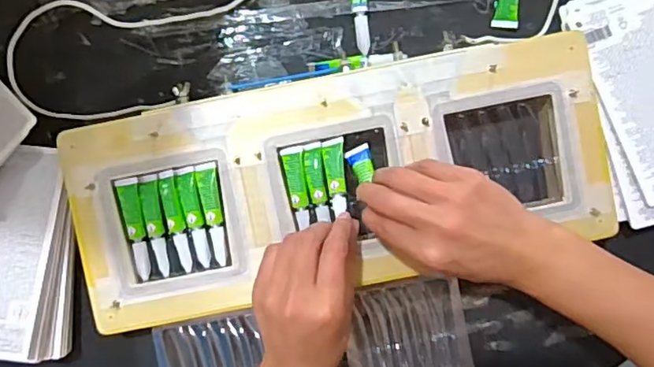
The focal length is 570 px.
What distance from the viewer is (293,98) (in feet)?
1.49

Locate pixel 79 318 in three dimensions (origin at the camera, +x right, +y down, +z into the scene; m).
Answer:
(-0.216, 0.118, 0.493)

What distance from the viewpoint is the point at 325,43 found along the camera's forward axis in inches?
19.09

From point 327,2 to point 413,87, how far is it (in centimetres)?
10.8

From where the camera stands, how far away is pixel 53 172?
0.47 meters

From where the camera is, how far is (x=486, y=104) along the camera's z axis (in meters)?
0.45

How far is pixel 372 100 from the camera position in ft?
1.47

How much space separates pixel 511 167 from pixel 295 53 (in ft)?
0.68

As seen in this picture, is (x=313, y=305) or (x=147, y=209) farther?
(x=147, y=209)

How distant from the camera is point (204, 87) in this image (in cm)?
48.8

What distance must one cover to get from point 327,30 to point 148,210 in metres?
0.21

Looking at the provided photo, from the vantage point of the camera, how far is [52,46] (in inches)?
18.69

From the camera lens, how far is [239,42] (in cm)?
48.5

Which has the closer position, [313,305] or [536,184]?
[313,305]

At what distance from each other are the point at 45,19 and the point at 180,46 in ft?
0.36

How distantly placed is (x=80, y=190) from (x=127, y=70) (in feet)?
0.36

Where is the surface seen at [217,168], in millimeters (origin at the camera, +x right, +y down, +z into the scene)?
(-88, -12, 452)

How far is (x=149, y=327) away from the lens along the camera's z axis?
46.5 cm

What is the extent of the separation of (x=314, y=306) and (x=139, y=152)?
7.57 inches

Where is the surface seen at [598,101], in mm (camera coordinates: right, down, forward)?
(218, -66, 453)
